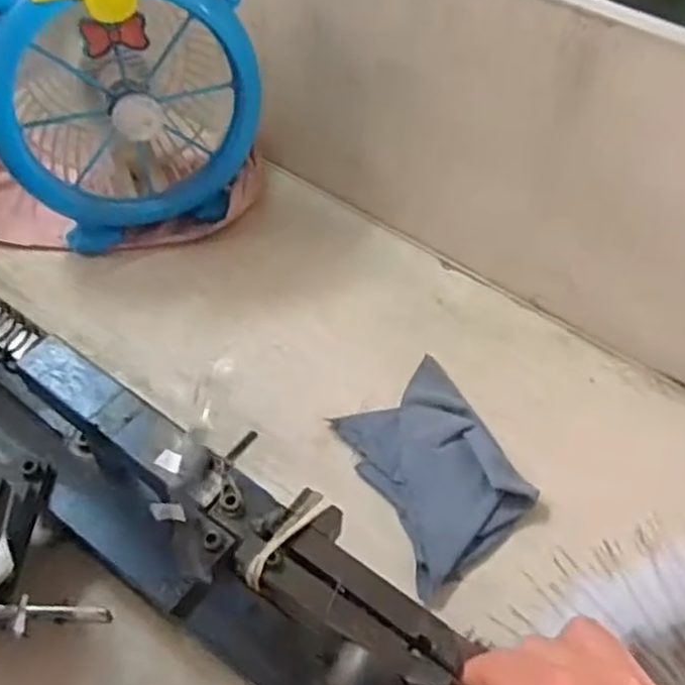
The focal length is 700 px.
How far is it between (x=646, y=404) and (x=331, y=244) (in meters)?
0.331

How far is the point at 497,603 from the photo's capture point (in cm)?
47.2

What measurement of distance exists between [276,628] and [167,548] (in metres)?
0.086

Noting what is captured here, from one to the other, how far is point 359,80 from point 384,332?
0.228 m

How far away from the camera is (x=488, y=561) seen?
0.507 meters

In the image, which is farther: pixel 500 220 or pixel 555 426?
pixel 500 220

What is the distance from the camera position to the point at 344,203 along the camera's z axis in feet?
2.367

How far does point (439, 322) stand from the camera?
0.646m

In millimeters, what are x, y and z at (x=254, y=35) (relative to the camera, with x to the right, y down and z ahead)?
(-80, -279, 641)

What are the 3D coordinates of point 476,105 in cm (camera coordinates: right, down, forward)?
(11.2, -19.7, 58.4)

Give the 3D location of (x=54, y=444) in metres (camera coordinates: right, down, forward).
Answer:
(-0.206, 0.073, 0.500)

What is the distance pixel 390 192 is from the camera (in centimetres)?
68.4

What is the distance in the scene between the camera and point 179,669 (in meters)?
0.463

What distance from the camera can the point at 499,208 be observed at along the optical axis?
2.094 ft

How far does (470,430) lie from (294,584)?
25.8 cm

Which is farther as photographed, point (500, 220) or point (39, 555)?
point (500, 220)

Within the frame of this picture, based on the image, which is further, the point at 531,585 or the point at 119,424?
the point at 531,585

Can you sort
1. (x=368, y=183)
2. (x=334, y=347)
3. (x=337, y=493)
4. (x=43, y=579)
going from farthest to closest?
(x=368, y=183)
(x=334, y=347)
(x=337, y=493)
(x=43, y=579)

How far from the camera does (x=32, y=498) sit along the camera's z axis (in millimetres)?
455

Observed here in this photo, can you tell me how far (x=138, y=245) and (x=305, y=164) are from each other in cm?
18.6

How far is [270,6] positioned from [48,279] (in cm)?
32.6

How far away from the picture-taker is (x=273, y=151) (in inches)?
28.54

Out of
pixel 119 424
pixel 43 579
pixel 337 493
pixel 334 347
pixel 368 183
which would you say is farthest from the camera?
pixel 368 183
